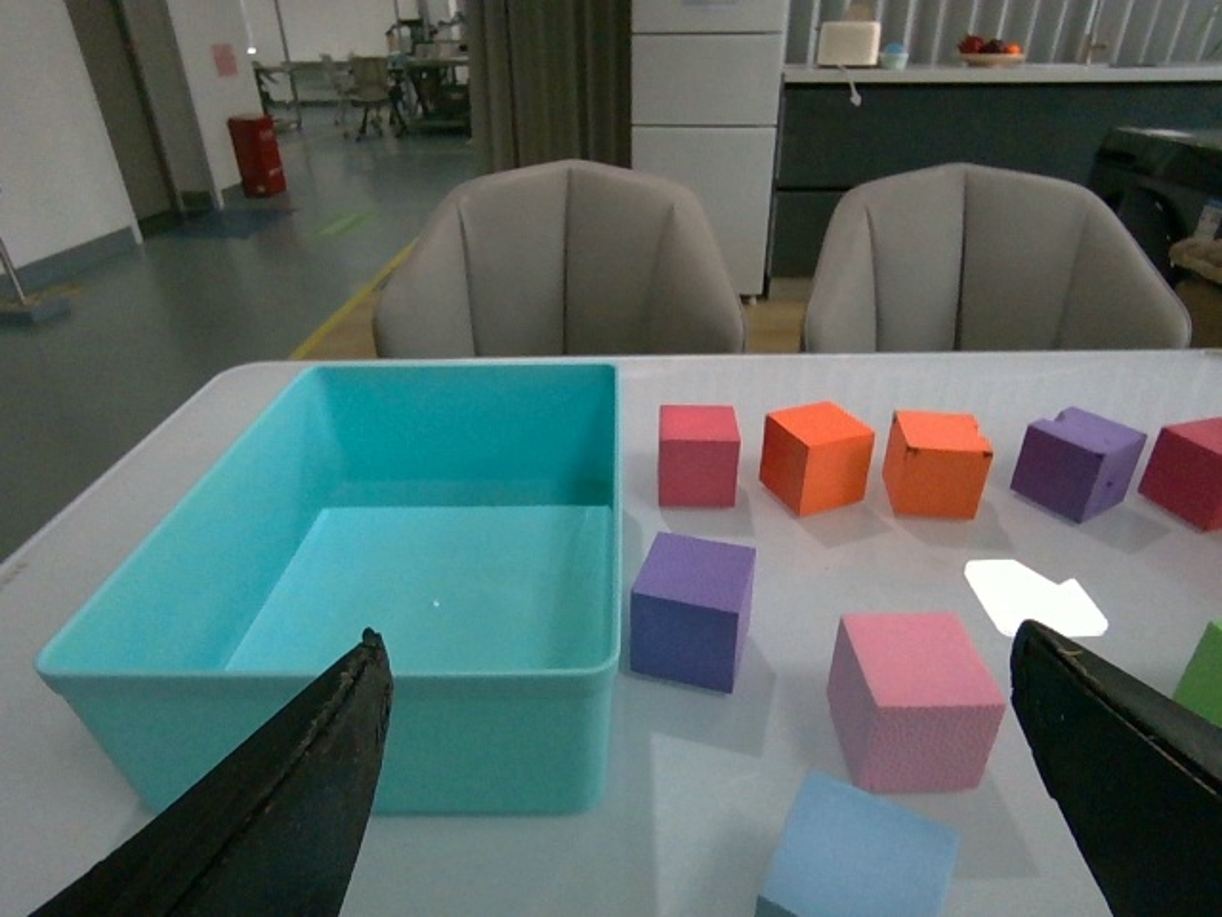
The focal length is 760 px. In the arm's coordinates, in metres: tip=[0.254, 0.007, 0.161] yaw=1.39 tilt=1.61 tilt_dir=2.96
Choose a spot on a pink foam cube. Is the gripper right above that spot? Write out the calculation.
Pink foam cube: pixel (919, 705)
Going straight down, the gripper lands: below the picture
Error right in the picture: about 0.134 m
Error up in the picture: about 0.167 m
Picture right, in the arm's axes = (cos(yaw), sin(yaw)) = (cos(1.39), sin(1.39)) = (0.180, 0.984)
Picture up, in the arm's axes = (-sin(yaw), cos(yaw)) = (-0.984, 0.180)
Move = error right * picture right + error up * picture up = 0.134 * (0.180, 0.984) + 0.167 * (-0.984, 0.180) = (-0.140, 0.162) m
New position = tip + move = (0.254, 0.007) + (-0.140, 0.162) = (0.114, 0.169) m
Length of the move = sqrt((-0.140)^2 + 0.162^2) = 0.214 m
Lined up (within 0.02 m)? 0.214 >= 0.02, so no
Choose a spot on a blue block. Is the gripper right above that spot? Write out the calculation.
Blue block: pixel (854, 854)
Going straight down, the gripper lands: below the picture
Error right in the picture: about 0.088 m
Error up in the picture: about 0.099 m
Picture right, in the arm's axes = (cos(yaw), sin(yaw)) = (cos(1.39), sin(1.39)) = (0.180, 0.984)
Picture up, in the arm's axes = (-sin(yaw), cos(yaw)) = (-0.984, 0.180)
Move = error right * picture right + error up * picture up = 0.088 * (0.180, 0.984) + 0.099 * (-0.984, 0.180) = (-0.082, 0.104) m
New position = tip + move = (0.254, 0.007) + (-0.082, 0.104) = (0.172, 0.111) m
Length of the move = sqrt((-0.082)^2 + 0.104^2) = 0.132 m
Lined up (within 0.02 m)? 0.132 >= 0.02, so no
